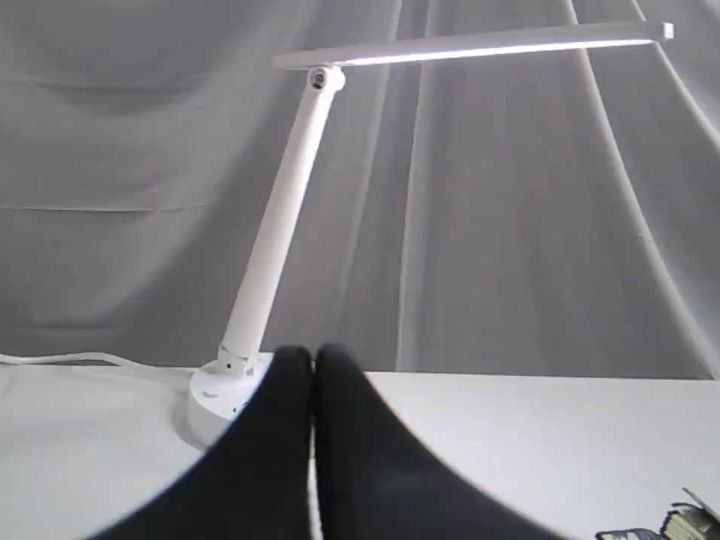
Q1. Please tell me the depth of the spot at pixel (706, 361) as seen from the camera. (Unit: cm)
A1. It's about 164.0 cm away.

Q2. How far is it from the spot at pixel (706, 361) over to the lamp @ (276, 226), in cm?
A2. Somewhere around 139.4 cm.

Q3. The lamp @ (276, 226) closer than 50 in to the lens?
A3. yes

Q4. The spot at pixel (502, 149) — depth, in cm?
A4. Maybe 145.1 cm.

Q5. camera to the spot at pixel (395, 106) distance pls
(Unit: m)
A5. Roughly 1.431 m from the viewpoint.

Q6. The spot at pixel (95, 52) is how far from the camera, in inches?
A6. That's 48.5 in.

